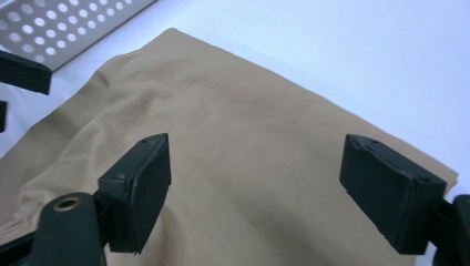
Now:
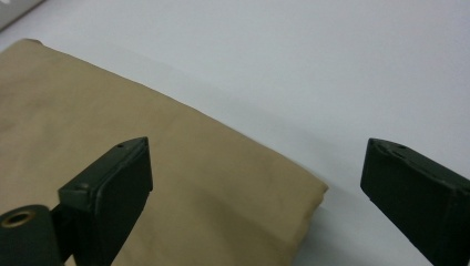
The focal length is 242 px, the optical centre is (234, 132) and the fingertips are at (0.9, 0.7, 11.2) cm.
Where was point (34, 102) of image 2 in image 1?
[191, 77]
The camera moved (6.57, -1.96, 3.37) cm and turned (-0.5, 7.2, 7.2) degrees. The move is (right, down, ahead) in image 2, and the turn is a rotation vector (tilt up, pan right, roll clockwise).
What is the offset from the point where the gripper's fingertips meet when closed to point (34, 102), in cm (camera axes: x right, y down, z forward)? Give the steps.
Match in image 1: (191, 77)
Lens distortion: small
Corrected for the turn = (191, 77) rotated by (0.5, -7.2, -7.2) degrees = (152, 81)
Shift in x = 152 - 34 = 118 px
Pixels from centre = 152 - 234 = -82 px
Depth = (focal length * move right - pixels from centre * move ahead) / shift = (242 * 6.57 - (-82) * 3.37) / 118 = (1589.94 - (-276.34)) / 118 = 1866.28 / 118 = 15.8 cm
Right of the camera = (x - centre x) * depth / focal length = (34 - 234) * 15.8 / 242 = -13.1 cm
Down from the camera = (y - centre y) * depth / focal length = (102 - 132) * 15.8 / 242 = -2.0 cm
Offset = (right, down, depth) - fingertips = (-13.1, -2.0, 15.8) - (0.9, 0.7, 11.2) = (-14.0, -2.7, 4.6) cm
Between the fingers? no
